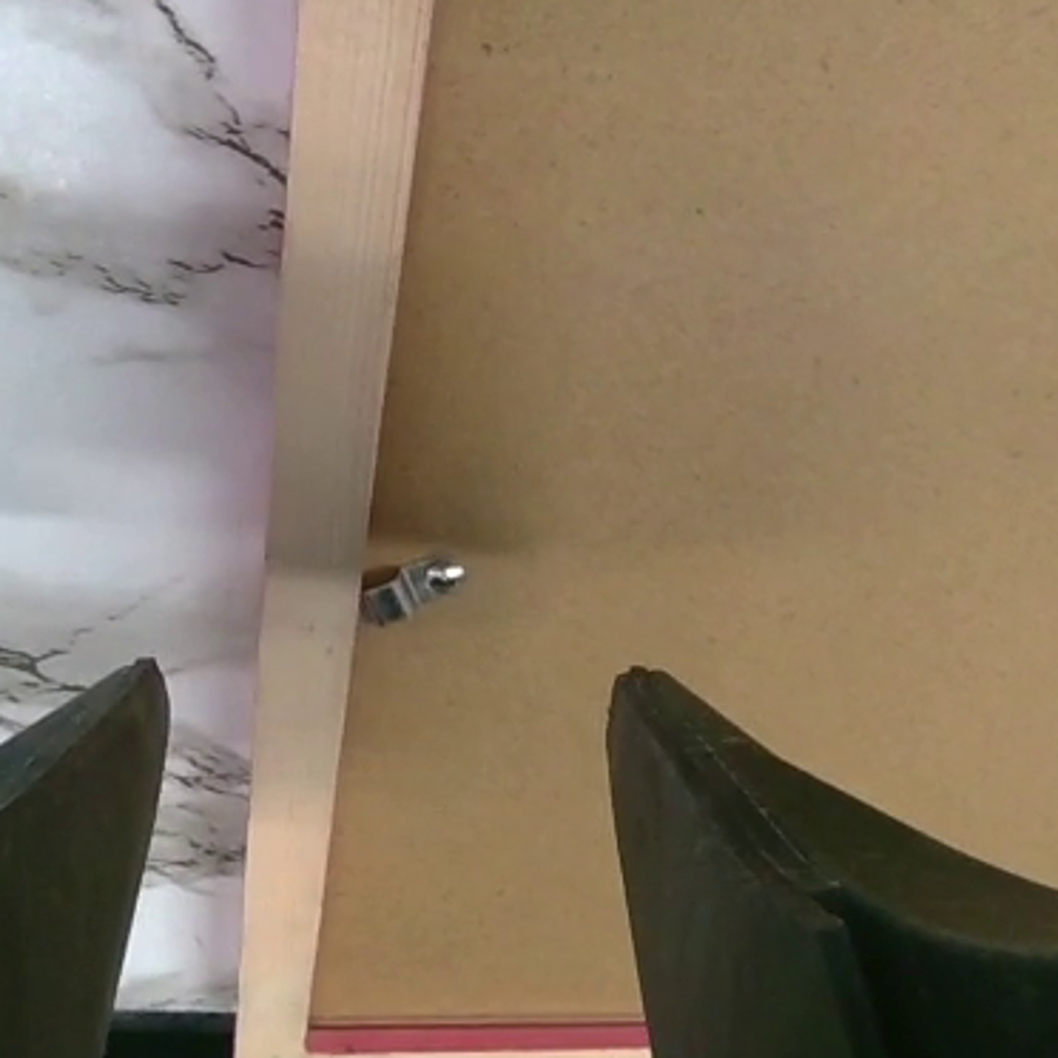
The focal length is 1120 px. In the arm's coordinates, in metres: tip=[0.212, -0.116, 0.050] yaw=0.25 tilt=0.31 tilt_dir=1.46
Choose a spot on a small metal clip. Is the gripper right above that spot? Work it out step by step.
Small metal clip: at (393, 592)
Going straight down, the gripper lands at: (377, 552)
Error right in the picture ≈ 0.003 m
Error up in the picture ≈ -0.008 m
Picture right, in the arm's axes = (cos(yaw), sin(yaw)) = (cos(0.25), sin(0.25)) = (0.969, 0.247)
Picture up, in the arm's axes = (-sin(yaw), cos(yaw)) = (-0.247, 0.969)
Move = error right × picture right + error up × picture up = 0.003 × (0.969, 0.247) + (-0.008) × (-0.247, 0.969) = (0.005, -0.007) m
New position = tip + move = (0.212, -0.116) + (0.005, -0.007) = (0.217, -0.123) m
Distance to move = √(0.005² + (-0.007)²) = 0.009 m
Lined up (within 0.02 m)? 0.009 < 0.02, so yes
